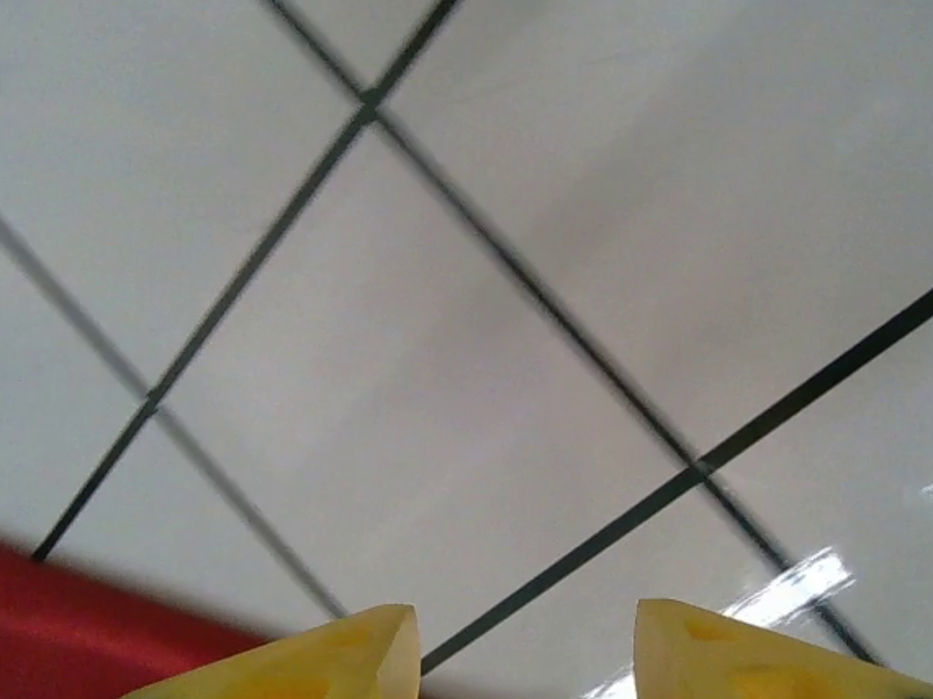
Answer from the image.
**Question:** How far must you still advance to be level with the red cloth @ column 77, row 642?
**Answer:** around 3 inches

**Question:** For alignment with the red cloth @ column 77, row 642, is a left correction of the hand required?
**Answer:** yes

